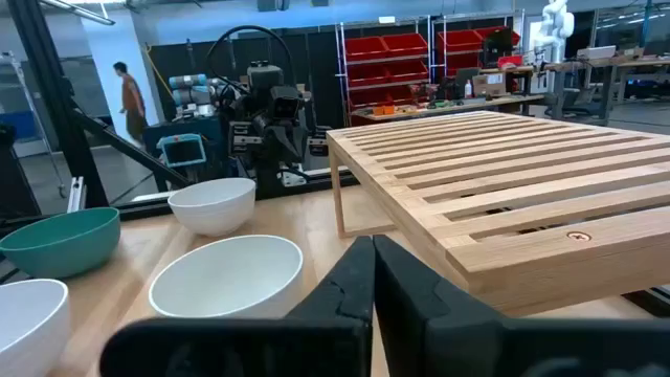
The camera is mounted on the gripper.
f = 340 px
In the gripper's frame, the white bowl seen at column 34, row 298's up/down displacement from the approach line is 17 cm down.
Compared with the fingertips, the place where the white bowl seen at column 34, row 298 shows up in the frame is lower.
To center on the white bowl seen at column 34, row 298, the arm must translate left.
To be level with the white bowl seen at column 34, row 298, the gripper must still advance 19 cm.
